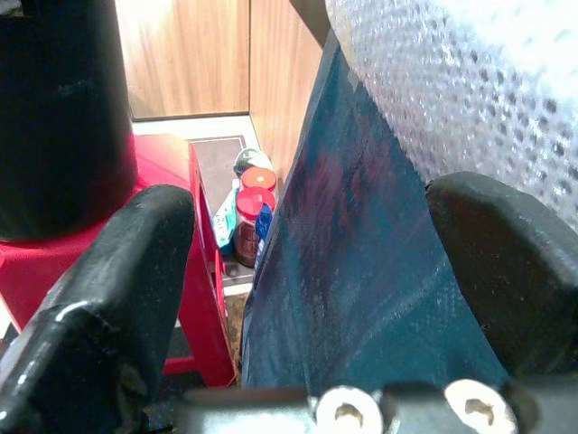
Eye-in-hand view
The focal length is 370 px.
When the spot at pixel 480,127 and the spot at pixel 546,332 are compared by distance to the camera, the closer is the spot at pixel 546,332.
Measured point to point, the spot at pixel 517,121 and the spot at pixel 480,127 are 17 millimeters apart.
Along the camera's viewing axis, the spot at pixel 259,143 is 1279 millimeters out.
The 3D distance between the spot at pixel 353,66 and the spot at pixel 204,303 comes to 413 millimeters.
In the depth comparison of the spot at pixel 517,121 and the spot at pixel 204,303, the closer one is the spot at pixel 517,121.
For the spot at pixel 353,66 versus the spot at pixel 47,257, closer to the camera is the spot at pixel 353,66.
